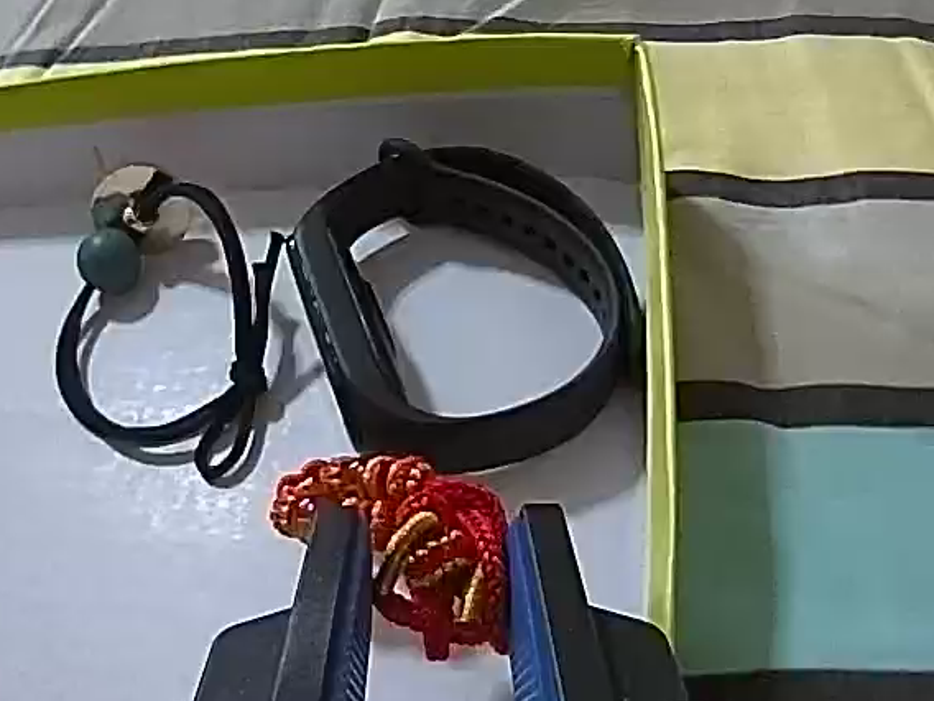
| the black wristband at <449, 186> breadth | 5.3cm |
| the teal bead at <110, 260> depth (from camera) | 19.8cm |
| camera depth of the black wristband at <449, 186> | 18.6cm |
